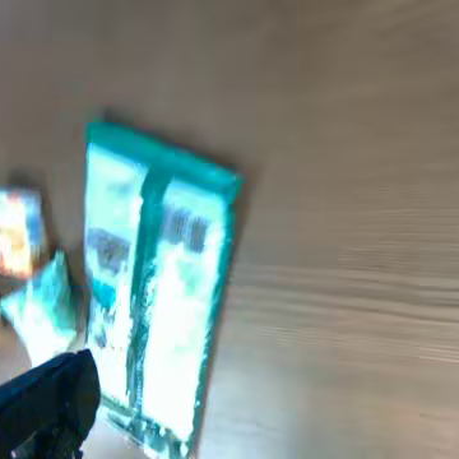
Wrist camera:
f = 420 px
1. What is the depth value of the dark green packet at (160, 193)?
29.2 centimetres
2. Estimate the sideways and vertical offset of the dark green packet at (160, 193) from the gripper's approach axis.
left: 9.6 centimetres; down: 2.8 centimetres
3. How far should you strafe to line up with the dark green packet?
left: 9.6 centimetres
